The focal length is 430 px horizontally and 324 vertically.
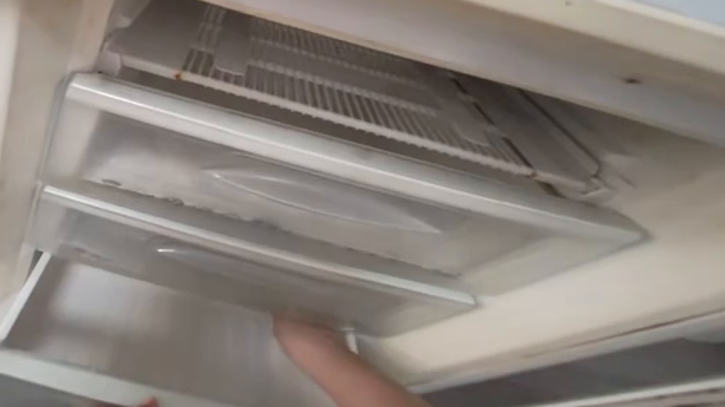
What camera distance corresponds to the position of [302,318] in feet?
1.79

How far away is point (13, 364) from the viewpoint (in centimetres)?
35.6

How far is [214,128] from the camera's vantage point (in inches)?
9.60

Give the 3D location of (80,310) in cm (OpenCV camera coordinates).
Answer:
(-36.7, 21.1, 58.0)

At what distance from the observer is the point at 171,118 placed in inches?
9.11

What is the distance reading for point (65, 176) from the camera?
0.29 metres

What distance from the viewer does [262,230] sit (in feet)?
1.17

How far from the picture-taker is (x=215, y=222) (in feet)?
1.13

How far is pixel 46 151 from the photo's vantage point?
0.855 ft

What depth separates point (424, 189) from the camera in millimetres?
318
